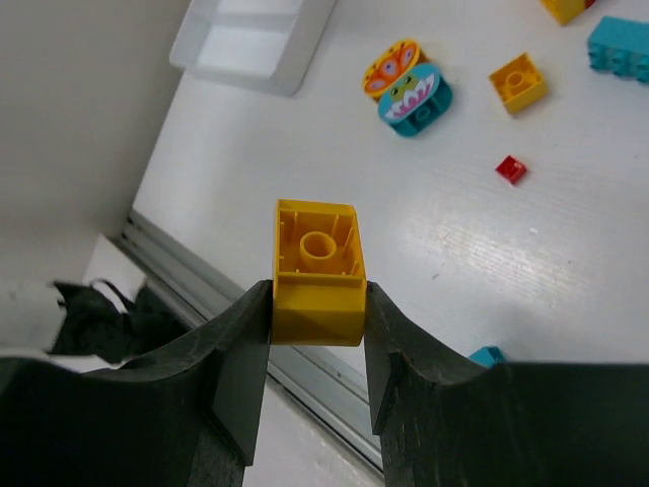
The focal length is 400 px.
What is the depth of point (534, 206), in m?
0.299
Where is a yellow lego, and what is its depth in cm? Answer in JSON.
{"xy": [316, 268], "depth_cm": 14.6}
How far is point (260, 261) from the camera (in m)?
0.466
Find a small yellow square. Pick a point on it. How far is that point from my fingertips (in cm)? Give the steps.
Where the fingertips would meet: pixel (317, 291), depth ≈ 14.9 cm
Small yellow square: pixel (517, 82), depth ≈ 31.2 cm
Ahead = object depth - fingertip depth = 31.2 - 14.9 = 16.3 cm
Right of the fingertips ≈ 15.1 cm
Down from the fingertips ≈ -14.4 cm
Distance = √(ahead² + right² + down²) = √(16.3² + 15.1² + (-14.4)²) = 26.5 cm
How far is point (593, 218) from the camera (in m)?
0.275
